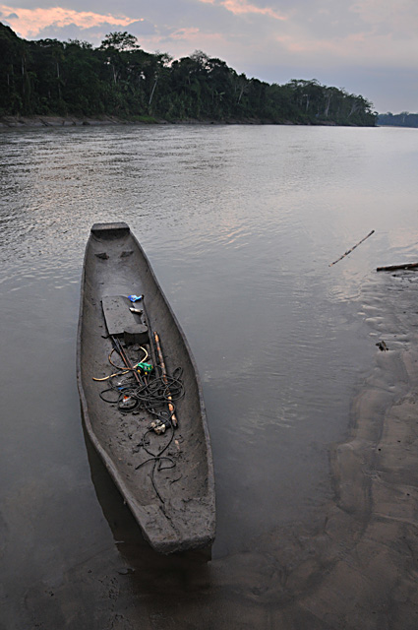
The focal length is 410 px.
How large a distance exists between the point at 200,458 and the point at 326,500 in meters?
1.32

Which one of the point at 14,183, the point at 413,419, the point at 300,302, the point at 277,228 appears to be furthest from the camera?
the point at 14,183

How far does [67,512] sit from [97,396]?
1.26 metres

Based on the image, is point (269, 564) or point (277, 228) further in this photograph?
point (277, 228)

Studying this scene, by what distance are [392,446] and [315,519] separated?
132 cm

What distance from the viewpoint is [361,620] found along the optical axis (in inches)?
117

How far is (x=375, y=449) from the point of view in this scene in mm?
4453

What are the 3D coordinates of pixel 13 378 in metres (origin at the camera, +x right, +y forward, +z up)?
(-2.71, 5.68, -0.88)

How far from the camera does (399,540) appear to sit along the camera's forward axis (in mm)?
3467

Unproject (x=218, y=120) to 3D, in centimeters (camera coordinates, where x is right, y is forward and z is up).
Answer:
(191, 7975, 3777)

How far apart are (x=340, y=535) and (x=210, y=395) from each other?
93.8 inches

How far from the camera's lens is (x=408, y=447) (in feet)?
14.5

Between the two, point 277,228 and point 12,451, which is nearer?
point 12,451

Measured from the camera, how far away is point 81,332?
212 inches

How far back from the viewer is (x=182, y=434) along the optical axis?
416 cm

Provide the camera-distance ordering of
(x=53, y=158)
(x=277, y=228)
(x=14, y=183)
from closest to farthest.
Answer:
(x=277, y=228)
(x=14, y=183)
(x=53, y=158)

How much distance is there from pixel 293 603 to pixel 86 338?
3.95m

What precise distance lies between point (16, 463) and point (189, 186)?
1643 cm

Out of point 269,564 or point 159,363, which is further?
point 159,363

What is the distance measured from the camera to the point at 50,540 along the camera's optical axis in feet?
11.7

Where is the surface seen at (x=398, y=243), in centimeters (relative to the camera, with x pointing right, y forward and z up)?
(533, 1151, 200)

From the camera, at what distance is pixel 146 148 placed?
3331 cm

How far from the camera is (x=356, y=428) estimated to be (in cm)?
481
